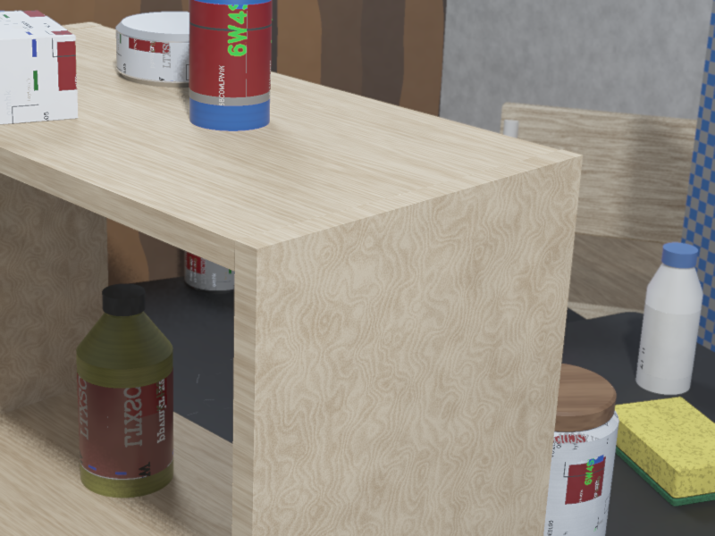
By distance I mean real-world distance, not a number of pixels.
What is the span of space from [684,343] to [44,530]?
578 mm

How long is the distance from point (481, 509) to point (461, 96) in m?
4.881

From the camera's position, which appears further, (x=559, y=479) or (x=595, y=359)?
(x=595, y=359)

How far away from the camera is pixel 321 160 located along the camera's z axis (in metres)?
0.749

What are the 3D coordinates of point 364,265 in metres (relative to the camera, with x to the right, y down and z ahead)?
(0.003, -0.001, 0.668)

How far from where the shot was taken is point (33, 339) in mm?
1109

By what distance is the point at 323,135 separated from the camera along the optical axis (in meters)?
0.797

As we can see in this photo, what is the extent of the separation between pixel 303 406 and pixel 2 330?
49.2 cm

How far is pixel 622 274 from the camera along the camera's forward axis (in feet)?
13.797

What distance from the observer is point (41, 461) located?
1038 millimetres

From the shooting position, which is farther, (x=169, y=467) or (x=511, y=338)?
(x=169, y=467)

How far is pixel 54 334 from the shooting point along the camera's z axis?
3.687 ft

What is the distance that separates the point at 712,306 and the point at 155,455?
94.9 cm

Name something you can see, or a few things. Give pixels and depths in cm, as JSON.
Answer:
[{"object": "bottle", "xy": [125, 399], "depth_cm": 96.5}]

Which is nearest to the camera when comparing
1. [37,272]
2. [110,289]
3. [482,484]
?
[482,484]

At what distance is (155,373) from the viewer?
97.0cm

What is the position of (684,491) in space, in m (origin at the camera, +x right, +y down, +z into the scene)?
(0.246, 0.169, 1.038)

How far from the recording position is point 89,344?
0.970m
